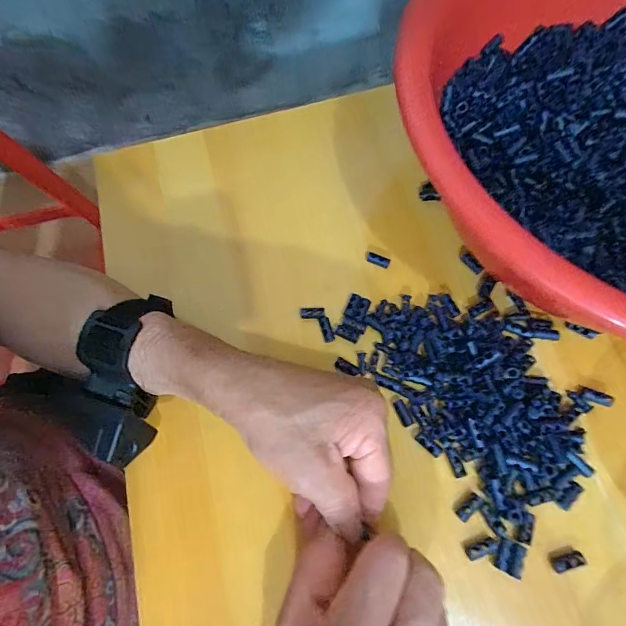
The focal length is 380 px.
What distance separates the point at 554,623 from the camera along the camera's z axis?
0.226m

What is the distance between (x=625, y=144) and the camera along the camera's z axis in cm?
27.4

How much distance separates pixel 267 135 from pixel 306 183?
0.079m

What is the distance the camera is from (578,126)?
0.938ft

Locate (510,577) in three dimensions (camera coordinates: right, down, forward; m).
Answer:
(0.118, 0.157, 0.229)

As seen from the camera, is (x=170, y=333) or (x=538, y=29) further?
(x=538, y=29)

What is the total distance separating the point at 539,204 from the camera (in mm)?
289

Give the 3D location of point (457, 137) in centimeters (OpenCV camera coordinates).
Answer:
(11.3, -13.8, 30.1)

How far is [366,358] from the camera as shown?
10.99 inches

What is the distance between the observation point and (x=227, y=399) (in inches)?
7.90

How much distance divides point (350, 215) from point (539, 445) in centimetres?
33.6

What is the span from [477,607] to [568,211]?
10.64 inches

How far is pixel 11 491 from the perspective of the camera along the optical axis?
220 millimetres

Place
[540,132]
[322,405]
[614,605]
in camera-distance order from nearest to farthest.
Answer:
[322,405] < [614,605] < [540,132]

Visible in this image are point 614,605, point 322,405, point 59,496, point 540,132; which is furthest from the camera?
point 540,132

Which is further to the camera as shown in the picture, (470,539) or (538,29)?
(538,29)

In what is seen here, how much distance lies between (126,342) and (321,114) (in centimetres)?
28.4

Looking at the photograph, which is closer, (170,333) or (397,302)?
(170,333)

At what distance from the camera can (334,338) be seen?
0.285m

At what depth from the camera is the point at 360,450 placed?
0.202m

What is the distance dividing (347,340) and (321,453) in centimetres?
10.4

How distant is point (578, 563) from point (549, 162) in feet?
0.890

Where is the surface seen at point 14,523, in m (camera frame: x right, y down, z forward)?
(-0.167, 0.117, 0.215)
